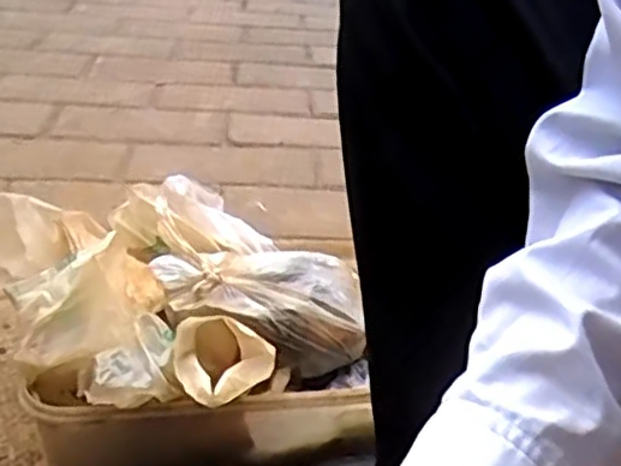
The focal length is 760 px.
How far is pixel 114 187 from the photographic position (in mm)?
1064

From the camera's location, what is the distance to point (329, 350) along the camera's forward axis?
0.658 metres

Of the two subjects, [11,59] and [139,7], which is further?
[139,7]

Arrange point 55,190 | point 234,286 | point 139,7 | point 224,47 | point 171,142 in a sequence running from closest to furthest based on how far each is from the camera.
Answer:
point 234,286, point 55,190, point 171,142, point 224,47, point 139,7

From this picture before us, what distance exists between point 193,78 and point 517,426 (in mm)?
1190

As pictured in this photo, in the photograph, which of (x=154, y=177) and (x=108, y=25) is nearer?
(x=154, y=177)

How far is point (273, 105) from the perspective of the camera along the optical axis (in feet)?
4.381

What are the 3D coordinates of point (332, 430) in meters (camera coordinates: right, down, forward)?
(0.018, 0.163, 0.628)

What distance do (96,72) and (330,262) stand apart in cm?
85.4

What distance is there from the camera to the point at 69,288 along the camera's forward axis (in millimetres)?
574

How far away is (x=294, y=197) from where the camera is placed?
41.50 inches

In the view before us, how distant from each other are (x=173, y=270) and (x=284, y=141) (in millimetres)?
601

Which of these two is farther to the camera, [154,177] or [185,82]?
[185,82]

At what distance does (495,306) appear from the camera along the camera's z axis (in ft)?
1.108

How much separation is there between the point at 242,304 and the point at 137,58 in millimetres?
971

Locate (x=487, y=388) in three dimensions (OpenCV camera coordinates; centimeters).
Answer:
(7.0, 6.2, 29.9)

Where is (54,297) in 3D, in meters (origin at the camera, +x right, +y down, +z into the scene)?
(-0.191, 0.048, 0.582)

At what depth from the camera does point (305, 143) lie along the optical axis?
1204mm

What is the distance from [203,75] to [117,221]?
0.755 m

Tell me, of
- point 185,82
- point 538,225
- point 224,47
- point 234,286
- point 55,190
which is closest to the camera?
point 538,225

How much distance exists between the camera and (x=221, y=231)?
752 millimetres

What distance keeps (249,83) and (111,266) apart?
0.854 metres

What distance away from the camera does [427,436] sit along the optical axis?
1.011 feet
